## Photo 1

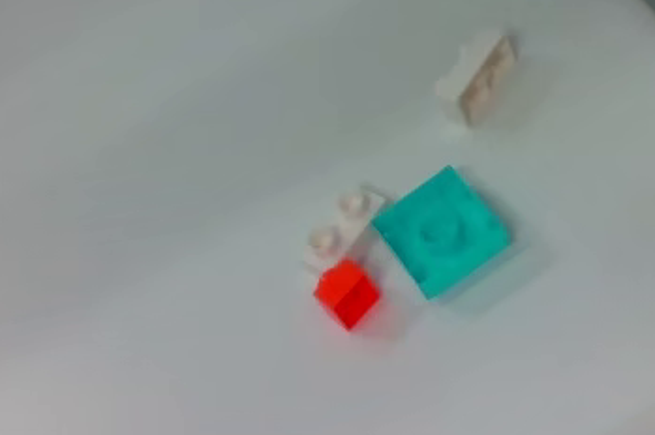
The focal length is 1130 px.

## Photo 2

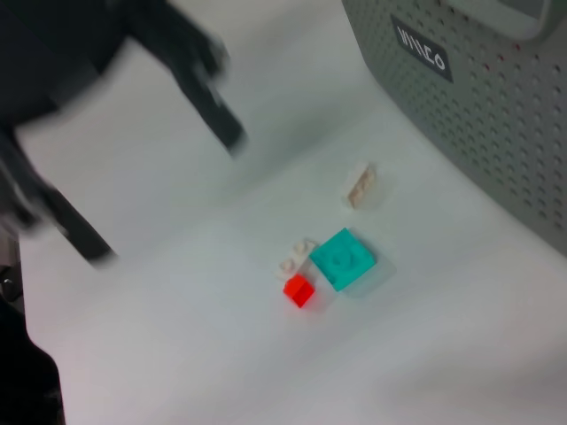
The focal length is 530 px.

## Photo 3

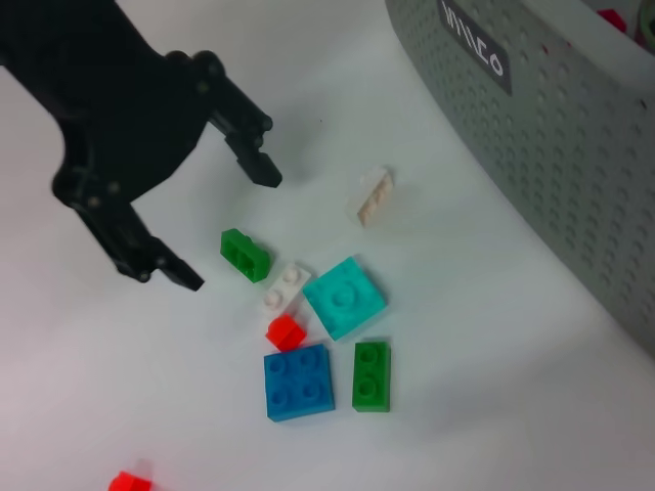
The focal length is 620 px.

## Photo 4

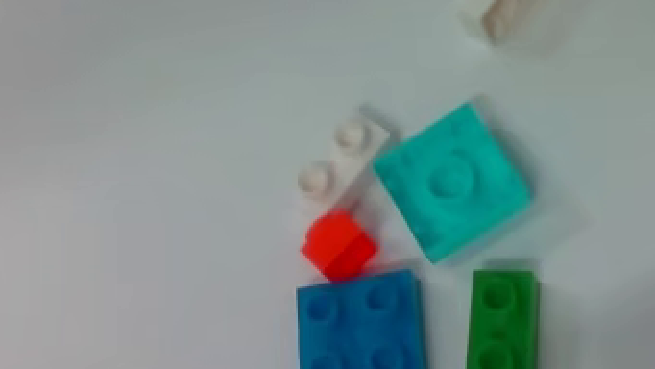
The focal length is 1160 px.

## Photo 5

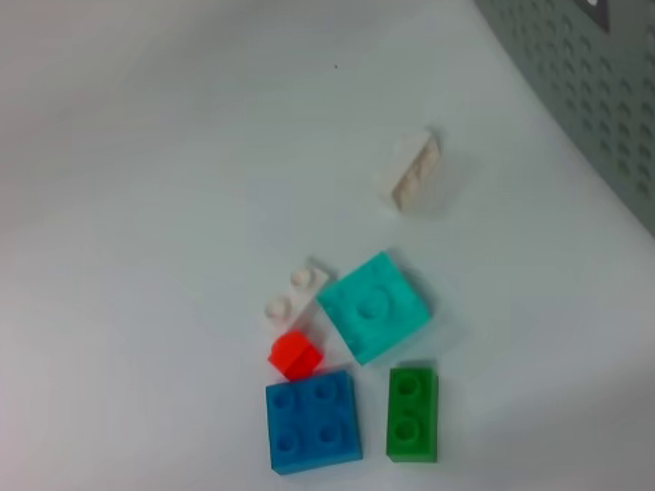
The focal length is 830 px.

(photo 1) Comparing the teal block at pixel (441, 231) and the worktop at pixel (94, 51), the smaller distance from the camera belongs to the teal block.
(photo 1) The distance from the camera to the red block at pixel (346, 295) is 13 inches.
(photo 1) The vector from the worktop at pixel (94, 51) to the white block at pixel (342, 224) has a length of 7 inches.
